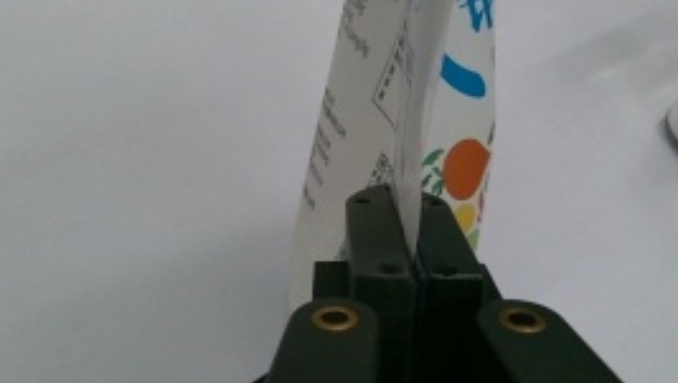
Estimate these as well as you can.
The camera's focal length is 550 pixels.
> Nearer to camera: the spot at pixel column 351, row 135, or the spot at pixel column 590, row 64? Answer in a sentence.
Comparing the spot at pixel column 351, row 135 with the spot at pixel column 590, row 64, the nearer to the camera is the spot at pixel column 351, row 135.
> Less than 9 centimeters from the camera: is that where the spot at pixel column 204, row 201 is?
No.
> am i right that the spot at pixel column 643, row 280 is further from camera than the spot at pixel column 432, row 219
Yes.
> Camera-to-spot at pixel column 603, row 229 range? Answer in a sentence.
The spot at pixel column 603, row 229 has a depth from the camera of 22.1 centimeters.
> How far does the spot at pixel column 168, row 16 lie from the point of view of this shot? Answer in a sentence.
Seen from the camera, the spot at pixel column 168, row 16 lies at a depth of 23.7 centimeters.
